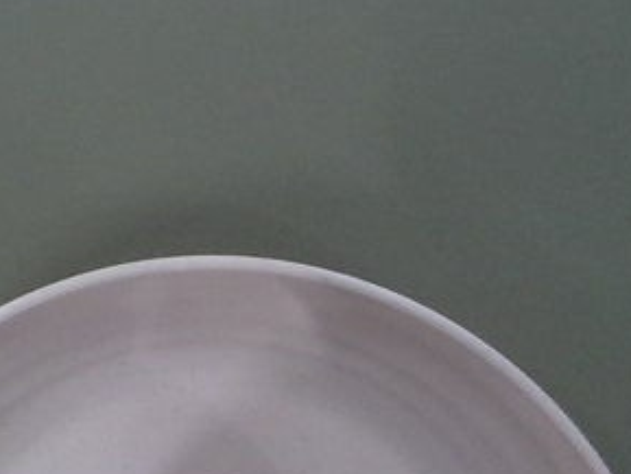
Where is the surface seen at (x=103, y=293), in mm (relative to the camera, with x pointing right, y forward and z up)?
(-45, 214, -12)

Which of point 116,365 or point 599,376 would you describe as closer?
point 116,365

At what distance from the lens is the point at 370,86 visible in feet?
0.792

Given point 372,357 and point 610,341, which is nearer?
point 372,357

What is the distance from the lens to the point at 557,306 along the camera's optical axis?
0.807ft

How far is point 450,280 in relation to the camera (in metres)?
0.243

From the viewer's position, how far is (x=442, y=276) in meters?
0.243

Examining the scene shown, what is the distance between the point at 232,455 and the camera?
0.230m

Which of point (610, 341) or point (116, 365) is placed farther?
point (610, 341)

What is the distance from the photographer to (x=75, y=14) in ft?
0.767

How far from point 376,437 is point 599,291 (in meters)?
0.063

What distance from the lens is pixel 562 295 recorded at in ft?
0.808

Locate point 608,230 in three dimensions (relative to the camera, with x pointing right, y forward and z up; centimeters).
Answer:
(6.7, 24.7, 0.2)

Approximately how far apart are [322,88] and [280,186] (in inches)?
0.99

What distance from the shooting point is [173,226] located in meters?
0.236

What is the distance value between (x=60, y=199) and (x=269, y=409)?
68mm

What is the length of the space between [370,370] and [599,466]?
4.9cm

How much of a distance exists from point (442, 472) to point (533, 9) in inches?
4.28

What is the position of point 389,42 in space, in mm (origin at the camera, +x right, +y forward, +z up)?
(17, 242, 46)

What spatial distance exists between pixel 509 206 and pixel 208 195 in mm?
70

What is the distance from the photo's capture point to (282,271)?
0.703ft
